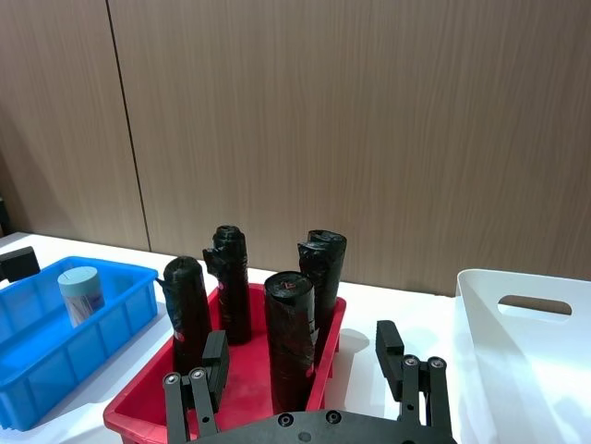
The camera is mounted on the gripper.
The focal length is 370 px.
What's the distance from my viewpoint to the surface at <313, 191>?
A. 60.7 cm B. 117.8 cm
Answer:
A.
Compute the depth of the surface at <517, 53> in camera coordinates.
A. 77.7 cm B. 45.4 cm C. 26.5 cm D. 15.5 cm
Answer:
B.
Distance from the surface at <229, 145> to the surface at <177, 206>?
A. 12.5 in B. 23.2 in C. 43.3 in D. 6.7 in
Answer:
D.
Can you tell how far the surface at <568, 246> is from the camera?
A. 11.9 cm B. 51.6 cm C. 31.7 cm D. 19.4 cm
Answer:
B.
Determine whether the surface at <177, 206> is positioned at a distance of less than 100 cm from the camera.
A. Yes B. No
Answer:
A.
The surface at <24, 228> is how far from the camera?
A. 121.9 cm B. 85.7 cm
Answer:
B.
